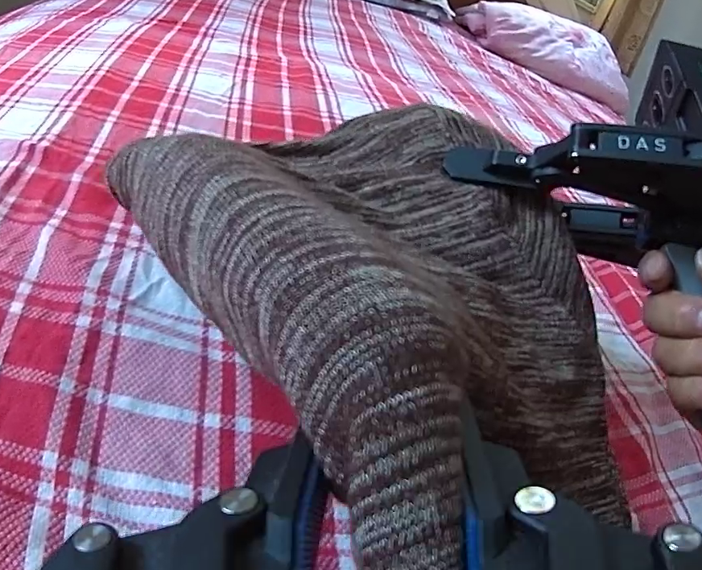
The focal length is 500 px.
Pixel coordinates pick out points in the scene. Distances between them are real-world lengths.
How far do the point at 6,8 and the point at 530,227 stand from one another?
2182mm

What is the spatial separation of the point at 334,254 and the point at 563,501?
71 millimetres

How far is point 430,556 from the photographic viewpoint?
0.254ft

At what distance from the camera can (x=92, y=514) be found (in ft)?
0.515

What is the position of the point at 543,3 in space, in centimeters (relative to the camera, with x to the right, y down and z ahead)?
(74.5, -112.6, 162.1)

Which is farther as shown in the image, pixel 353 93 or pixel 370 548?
pixel 353 93

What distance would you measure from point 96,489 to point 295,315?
134 mm

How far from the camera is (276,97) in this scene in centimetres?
51.3

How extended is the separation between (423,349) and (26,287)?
8.92 inches

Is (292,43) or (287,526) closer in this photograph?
(287,526)

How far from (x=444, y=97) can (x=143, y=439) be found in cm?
70.4

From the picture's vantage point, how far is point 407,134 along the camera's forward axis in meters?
0.232

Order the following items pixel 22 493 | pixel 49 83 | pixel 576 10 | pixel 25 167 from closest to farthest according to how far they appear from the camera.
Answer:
pixel 22 493 < pixel 25 167 < pixel 49 83 < pixel 576 10

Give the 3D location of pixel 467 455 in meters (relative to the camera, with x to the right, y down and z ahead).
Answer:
(0.023, 0.034, 0.092)

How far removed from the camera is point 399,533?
8.0 cm

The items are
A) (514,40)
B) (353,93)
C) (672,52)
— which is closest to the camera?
(672,52)

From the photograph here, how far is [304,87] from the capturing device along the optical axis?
548 mm

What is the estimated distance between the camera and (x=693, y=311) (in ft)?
0.577

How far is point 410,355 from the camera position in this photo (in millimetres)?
96

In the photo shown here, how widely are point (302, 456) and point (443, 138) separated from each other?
0.184 m

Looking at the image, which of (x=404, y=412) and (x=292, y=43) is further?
(x=292, y=43)

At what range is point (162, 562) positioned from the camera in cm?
6.6

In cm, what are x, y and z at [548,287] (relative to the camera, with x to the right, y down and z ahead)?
(7.7, 0.1, 18.1)
